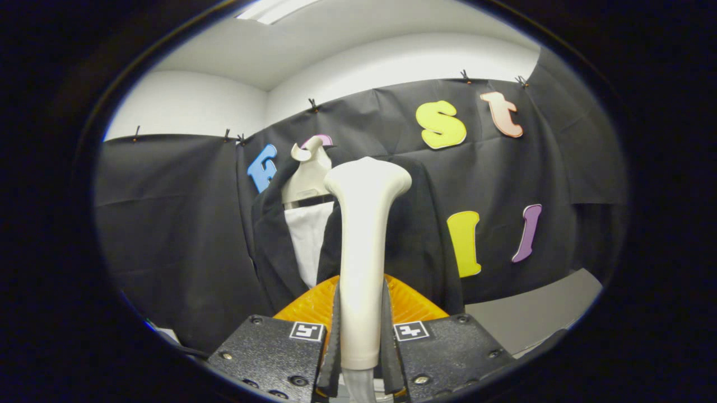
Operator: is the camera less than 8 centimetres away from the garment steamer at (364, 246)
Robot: nope
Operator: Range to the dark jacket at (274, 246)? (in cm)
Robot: 30.3 centimetres.
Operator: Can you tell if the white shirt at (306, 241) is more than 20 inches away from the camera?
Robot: nope
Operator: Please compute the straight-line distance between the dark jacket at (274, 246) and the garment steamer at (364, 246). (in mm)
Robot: They're about 255 millimetres apart.
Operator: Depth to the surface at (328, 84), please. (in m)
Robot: Roughly 1.015 metres from the viewpoint.
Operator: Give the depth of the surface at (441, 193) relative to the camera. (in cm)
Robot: The camera is 62.2 centimetres from the surface at (441, 193).
